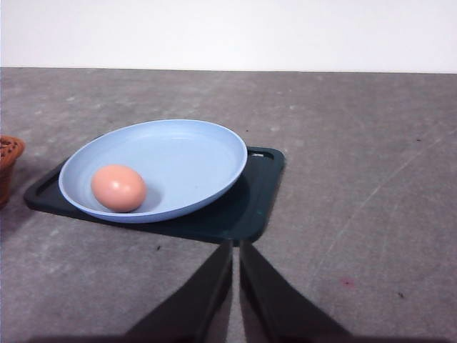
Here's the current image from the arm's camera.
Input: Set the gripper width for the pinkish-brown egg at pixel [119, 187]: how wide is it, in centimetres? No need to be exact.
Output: That'd be about 5 centimetres.
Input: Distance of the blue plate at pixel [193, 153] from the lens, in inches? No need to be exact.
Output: Looks like 16 inches.
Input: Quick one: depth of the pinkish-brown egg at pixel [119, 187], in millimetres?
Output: 298 millimetres or so.
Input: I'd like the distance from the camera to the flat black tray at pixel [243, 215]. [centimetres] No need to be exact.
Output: Approximately 31 centimetres.
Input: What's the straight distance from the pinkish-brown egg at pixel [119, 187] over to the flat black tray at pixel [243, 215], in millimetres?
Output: They're about 118 millimetres apart.
